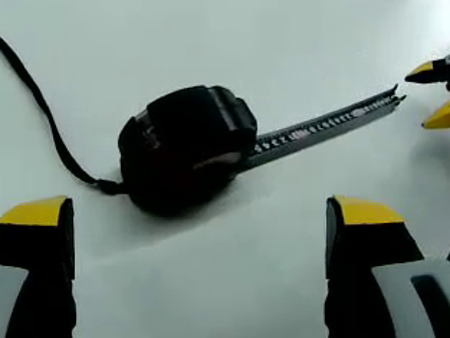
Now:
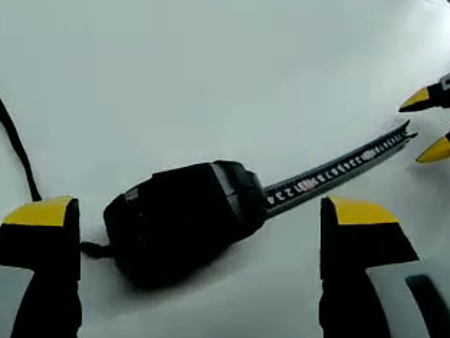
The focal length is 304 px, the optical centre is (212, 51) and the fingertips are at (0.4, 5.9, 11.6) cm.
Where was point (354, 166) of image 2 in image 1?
[344, 121]
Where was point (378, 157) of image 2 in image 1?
[368, 115]
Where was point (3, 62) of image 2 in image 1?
[26, 45]
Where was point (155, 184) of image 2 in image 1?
[163, 106]
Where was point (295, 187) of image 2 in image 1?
[289, 136]
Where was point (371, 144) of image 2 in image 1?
[361, 103]
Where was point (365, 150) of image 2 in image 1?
[355, 108]
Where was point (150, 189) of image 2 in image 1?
[157, 110]
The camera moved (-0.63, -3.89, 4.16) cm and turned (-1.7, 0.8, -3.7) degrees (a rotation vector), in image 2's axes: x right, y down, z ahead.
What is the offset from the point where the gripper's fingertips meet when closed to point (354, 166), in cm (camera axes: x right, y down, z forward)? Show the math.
Match in image 1: (344, 121)
Lens distortion: too large to triangulate
Depth ≈ 26.2 cm
Right of the camera ≈ 14.0 cm
Down from the camera ≈ 11.3 cm
From the fingertips = (right, down, depth) - fingertips = (14.0, 11.3, 26.2) - (0.4, 5.9, 11.6) = (13.6, 5.4, 14.6) cm
Between the fingers? no
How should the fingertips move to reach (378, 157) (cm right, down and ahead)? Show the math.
Match in image 1: (368, 115)
Lens distortion: too large to triangulate
Depth ≈ 28.3 cm
Right of the camera ≈ 18.2 cm
Down from the camera ≈ 11.6 cm
From the fingertips = (right, down, depth) - fingertips = (18.2, 11.6, 28.3) - (0.4, 5.9, 11.6) = (17.8, 5.7, 16.7) cm
Between the fingers? no
